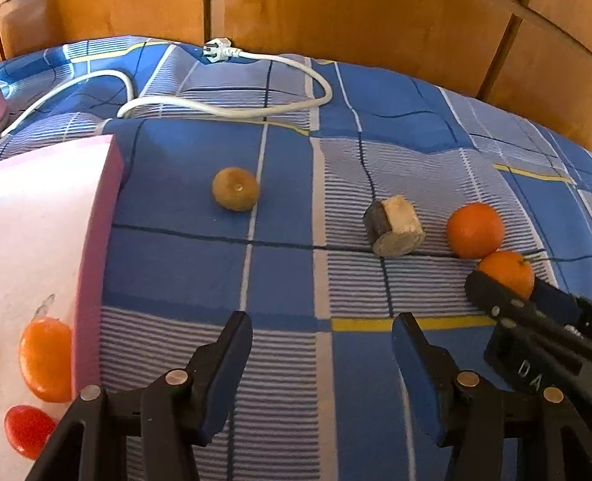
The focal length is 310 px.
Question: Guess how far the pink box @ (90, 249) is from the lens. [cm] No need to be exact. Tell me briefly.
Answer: Depth: 12 cm.

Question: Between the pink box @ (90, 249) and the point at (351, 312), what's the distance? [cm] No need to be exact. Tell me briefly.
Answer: roughly 14 cm

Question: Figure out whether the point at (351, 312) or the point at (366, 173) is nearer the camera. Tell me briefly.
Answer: Pretty sure it's the point at (351, 312).

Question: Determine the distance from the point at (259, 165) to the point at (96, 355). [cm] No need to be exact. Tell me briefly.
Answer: Straight line: 15 cm.

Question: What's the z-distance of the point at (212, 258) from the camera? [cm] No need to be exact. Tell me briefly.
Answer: It's about 16 cm away.

